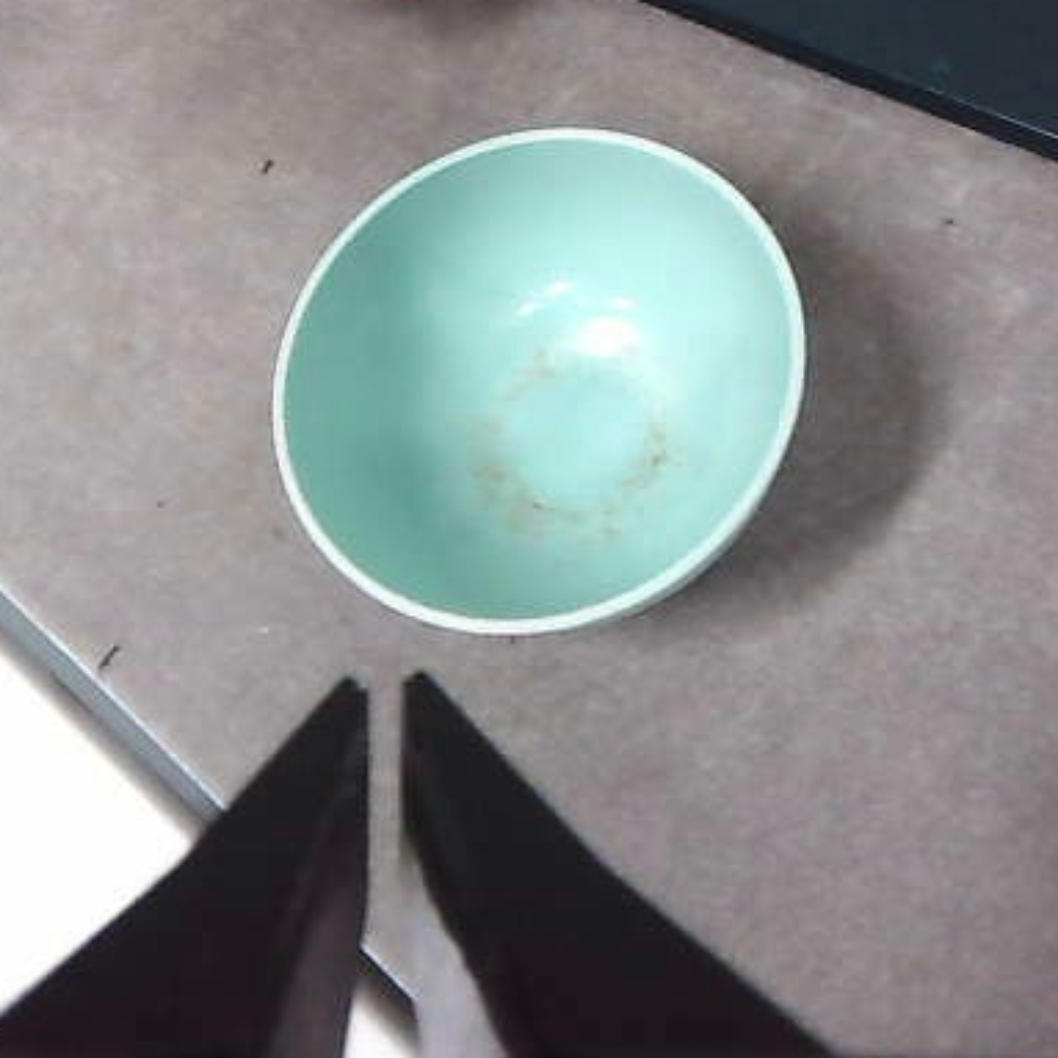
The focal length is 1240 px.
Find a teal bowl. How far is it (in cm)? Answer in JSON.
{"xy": [542, 354], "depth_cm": 32.9}
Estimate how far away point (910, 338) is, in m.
0.300
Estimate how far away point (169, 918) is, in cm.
7.9
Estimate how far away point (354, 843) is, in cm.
10.0
